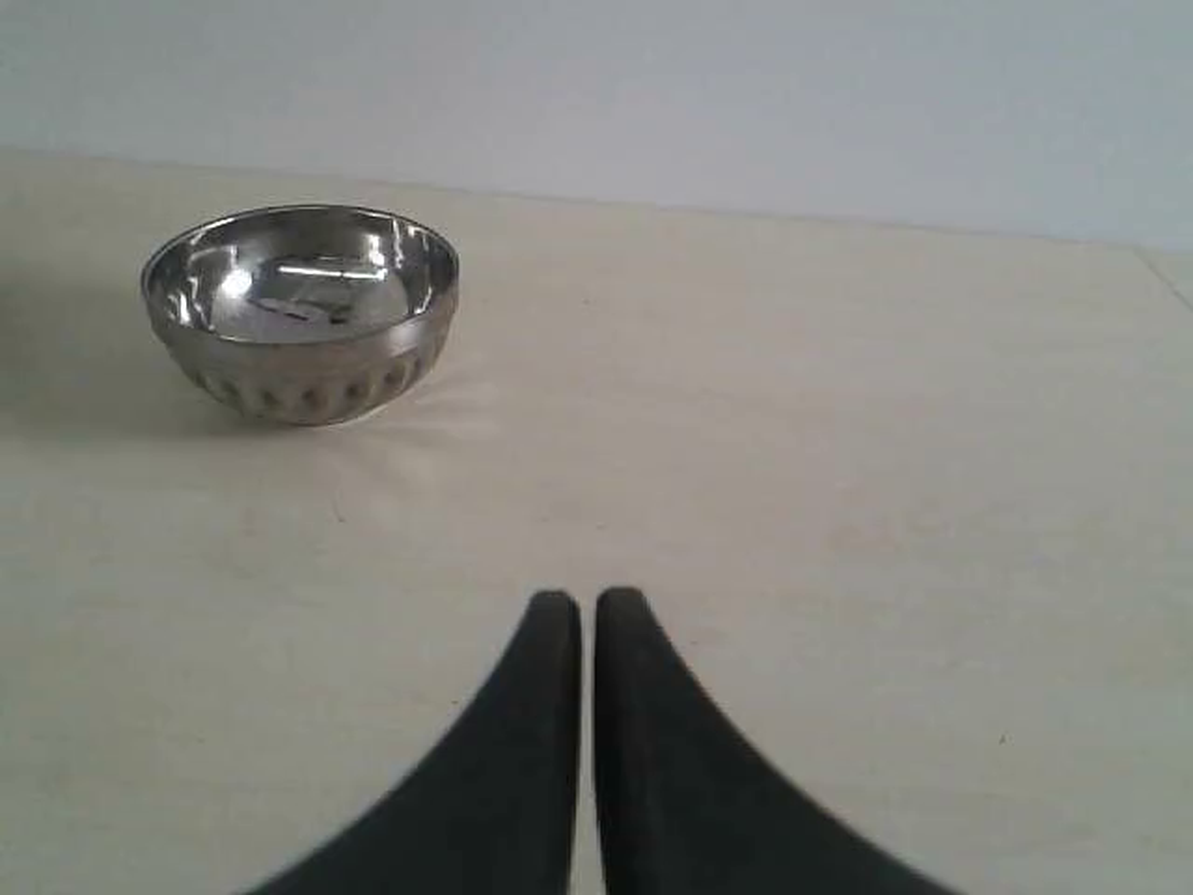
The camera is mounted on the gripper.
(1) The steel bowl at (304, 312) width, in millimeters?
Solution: 124 mm
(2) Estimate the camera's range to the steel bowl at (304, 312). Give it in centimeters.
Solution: 46.6 cm
